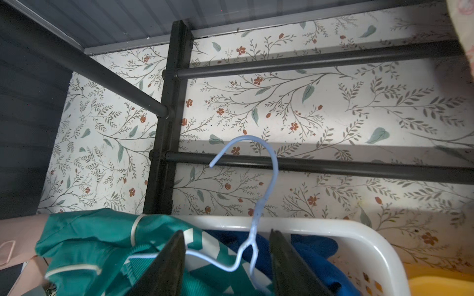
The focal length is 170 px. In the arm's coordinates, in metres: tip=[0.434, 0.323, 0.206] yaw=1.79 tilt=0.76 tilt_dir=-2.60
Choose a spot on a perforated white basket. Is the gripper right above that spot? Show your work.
Perforated white basket: at (366, 258)
Where the gripper would land: (253, 218)
Error right in the picture ≈ 0.102 m
Error up in the picture ≈ -0.030 m
Picture right, in the arm's axes = (cos(yaw), sin(yaw)) = (cos(1.79), sin(1.79)) = (-0.217, 0.976)
Picture up, in the arm's axes = (-sin(yaw), cos(yaw)) = (-0.976, -0.217)
Move = error right × picture right + error up × picture up = 0.102 × (-0.217, 0.976) + (-0.030) × (-0.976, -0.217) = (0.007, 0.106) m
Target = tip + move = (0.434, 0.323) + (0.007, 0.106) = (0.441, 0.429) m
Distance to move = √(0.007² + 0.106²) = 0.106 m
Lined up (within 0.02 m)? 0.106 ≥ 0.02, so no
